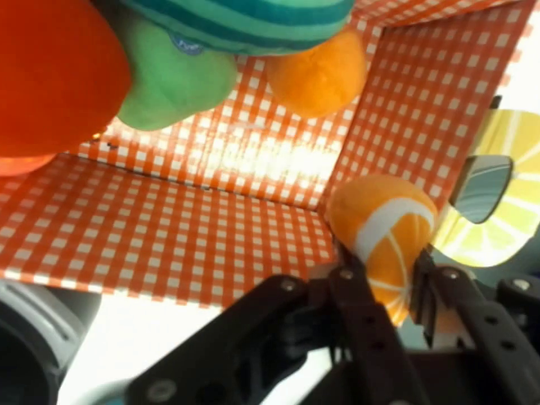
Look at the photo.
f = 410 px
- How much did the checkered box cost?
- The photo doesn't show what the box cost, so I can't tell.
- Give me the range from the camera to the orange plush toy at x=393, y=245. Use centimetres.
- approx. 13.9 cm
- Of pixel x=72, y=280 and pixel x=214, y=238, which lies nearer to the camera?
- pixel x=72, y=280
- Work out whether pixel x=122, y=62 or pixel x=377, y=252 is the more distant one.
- pixel x=122, y=62
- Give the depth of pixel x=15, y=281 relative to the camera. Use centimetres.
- approx. 18.3 cm
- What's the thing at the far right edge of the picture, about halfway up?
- It's a yellow item with a citrus-slice pattern and an opening in it.
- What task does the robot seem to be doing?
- Moving plush toys into or out of a box.
